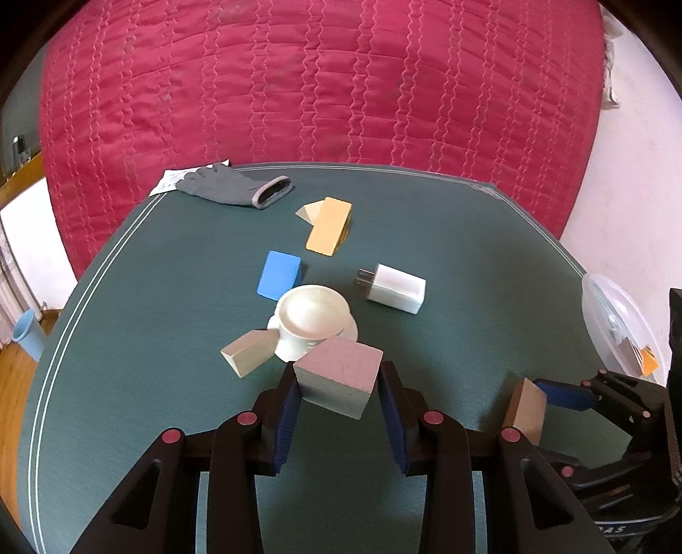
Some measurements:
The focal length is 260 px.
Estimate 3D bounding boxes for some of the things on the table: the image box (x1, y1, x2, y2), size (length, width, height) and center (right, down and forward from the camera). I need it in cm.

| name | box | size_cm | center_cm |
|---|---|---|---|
| white power adapter | [355, 264, 426, 314] | [6.5, 3.5, 2.3] | [3.7, 0.9, 21.7] |

